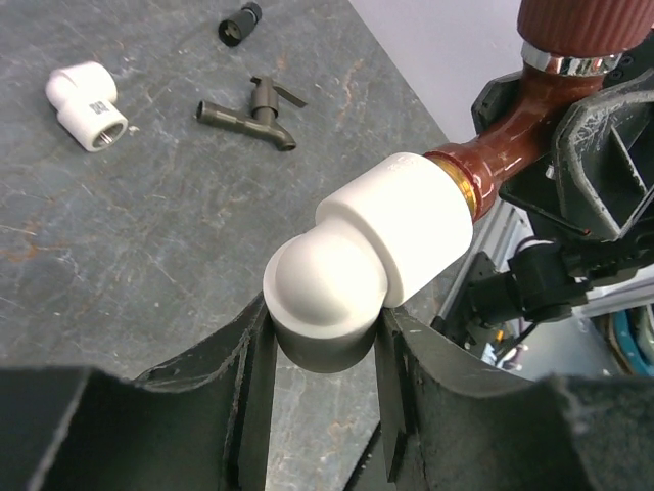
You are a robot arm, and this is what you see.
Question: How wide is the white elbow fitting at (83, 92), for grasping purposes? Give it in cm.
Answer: around 4.7 cm

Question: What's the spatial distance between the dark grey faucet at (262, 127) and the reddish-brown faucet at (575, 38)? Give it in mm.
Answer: around 332 mm

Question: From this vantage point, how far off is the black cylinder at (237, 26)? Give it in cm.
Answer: around 43.7 cm

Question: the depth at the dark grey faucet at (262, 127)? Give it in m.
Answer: around 0.413 m

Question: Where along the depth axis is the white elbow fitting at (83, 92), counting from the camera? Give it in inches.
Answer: around 11.3 in

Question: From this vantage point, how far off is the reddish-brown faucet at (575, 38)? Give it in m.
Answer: around 0.122 m

